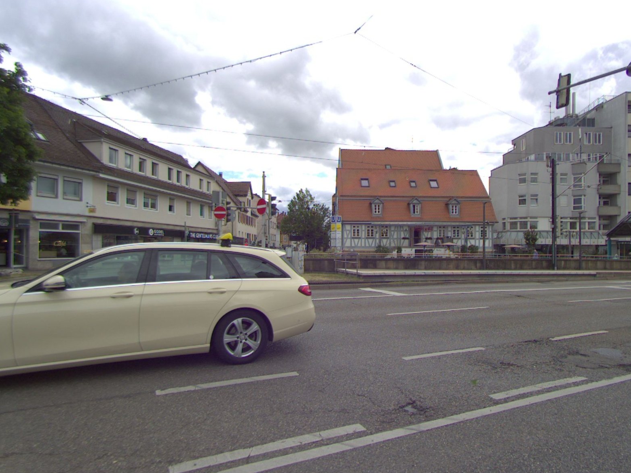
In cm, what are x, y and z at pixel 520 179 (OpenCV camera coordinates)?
(3055, -824, 5769)

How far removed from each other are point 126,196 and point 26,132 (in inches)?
642

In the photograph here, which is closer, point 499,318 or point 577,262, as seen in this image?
point 499,318

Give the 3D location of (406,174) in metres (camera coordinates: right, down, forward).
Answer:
(11.60, -7.57, 50.15)

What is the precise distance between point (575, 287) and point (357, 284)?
7778mm

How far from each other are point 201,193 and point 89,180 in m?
14.6

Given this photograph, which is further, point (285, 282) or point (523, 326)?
point (523, 326)

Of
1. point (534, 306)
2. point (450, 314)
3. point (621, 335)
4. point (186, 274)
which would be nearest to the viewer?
point (186, 274)

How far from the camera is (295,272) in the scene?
5508 mm

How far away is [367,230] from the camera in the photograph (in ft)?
179

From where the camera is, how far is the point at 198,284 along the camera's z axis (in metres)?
4.84

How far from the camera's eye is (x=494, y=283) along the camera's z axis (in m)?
15.3

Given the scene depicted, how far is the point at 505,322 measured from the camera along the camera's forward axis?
7.35 m

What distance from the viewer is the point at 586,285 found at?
14.4m

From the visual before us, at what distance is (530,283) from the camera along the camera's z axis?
1563cm

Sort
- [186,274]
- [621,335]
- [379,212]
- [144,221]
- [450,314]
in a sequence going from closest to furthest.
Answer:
[186,274] → [621,335] → [450,314] → [144,221] → [379,212]

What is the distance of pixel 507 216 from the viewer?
5497 centimetres

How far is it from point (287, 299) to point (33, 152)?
19651mm

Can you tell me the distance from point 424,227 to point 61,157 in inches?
1368

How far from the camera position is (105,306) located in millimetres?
4377

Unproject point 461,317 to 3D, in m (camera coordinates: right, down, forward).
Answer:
(2.99, 1.60, 8.00)

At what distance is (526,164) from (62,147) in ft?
173

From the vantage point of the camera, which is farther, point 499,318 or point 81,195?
point 81,195
